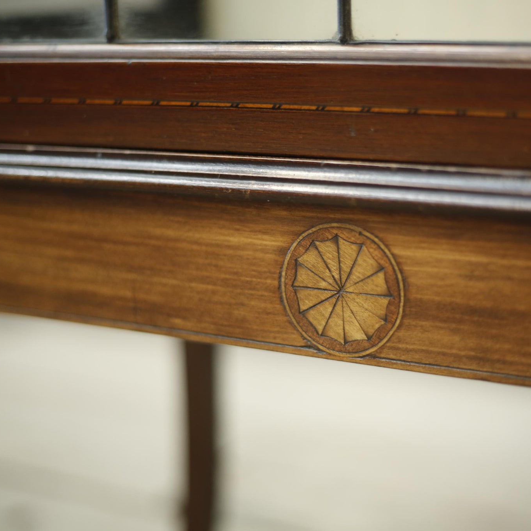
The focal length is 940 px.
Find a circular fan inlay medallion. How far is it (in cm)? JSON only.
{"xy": [343, 290], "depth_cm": 31.2}
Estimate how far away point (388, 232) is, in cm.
30.2
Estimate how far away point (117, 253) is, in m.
0.342
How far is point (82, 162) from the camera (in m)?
0.336
